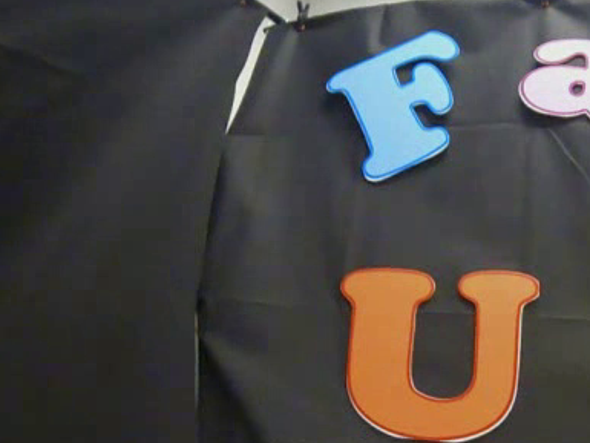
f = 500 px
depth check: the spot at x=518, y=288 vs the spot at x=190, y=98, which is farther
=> The spot at x=190, y=98
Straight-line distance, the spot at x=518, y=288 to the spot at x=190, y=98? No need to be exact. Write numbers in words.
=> Seventy-one centimetres
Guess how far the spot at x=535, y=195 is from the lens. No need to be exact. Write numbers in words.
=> Seventy-nine centimetres
